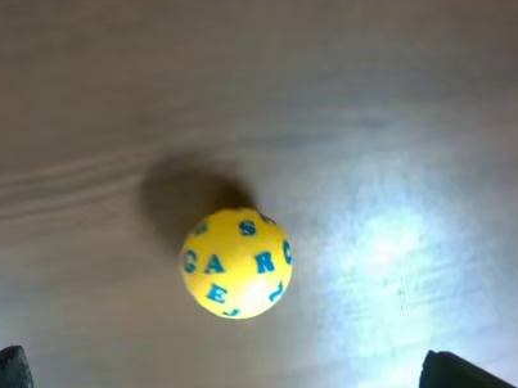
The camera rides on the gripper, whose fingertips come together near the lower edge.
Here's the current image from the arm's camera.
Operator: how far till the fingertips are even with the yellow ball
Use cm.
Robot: ~12.3 cm.
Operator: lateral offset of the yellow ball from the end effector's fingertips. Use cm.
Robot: Right by 0.2 cm.
